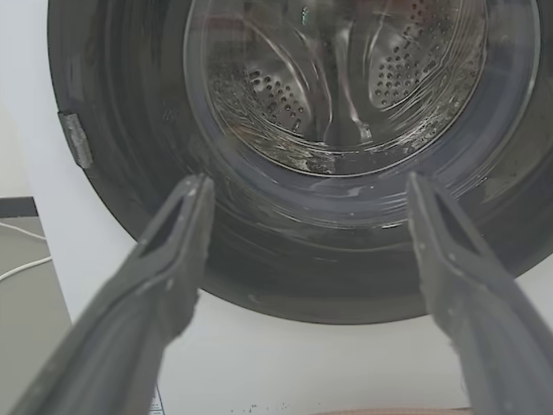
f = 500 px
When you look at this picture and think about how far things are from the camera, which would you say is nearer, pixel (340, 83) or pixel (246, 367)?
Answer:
pixel (340, 83)
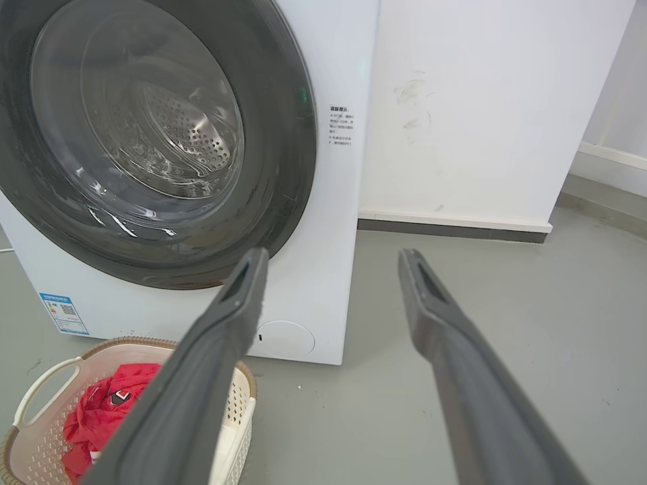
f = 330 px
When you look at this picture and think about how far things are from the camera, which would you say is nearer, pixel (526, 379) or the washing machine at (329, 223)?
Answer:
washing machine at (329, 223)
